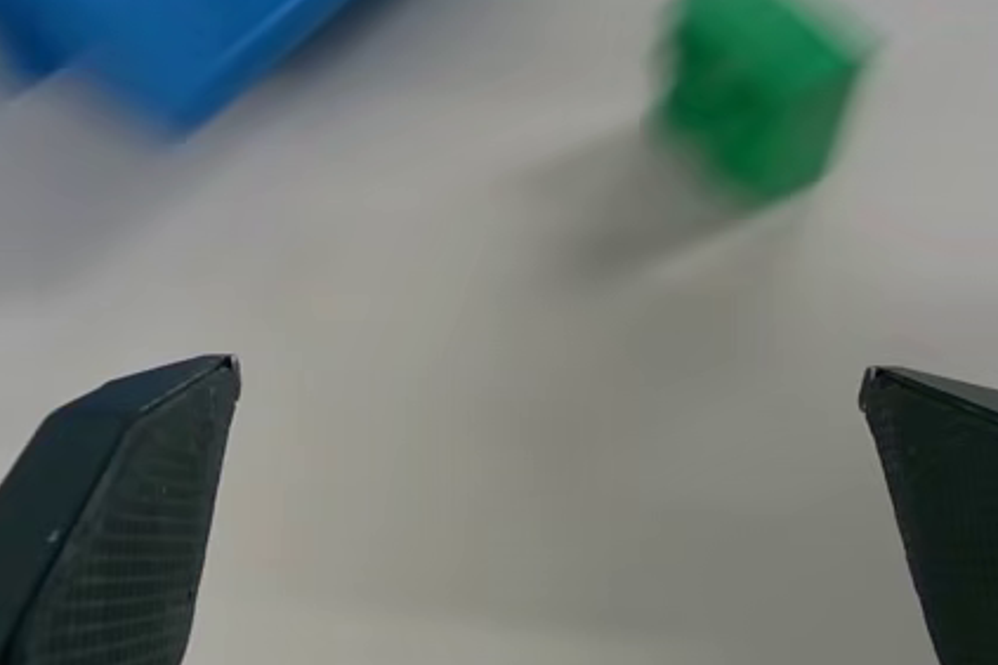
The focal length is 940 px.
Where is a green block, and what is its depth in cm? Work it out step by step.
Location: (763, 55)
Edge pixels: (668, 42), (845, 108)
Apparent size = √((845 - 668)² + (108 - 42)²) = 189 px
Actual size ≈ 3.5 cm
Depth = focal length × actual size / apparent size = 940 × 3.5 / 189 = 17.4 cm
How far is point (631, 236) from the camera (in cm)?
17.5
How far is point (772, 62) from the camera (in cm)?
15.9
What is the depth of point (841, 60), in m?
0.158
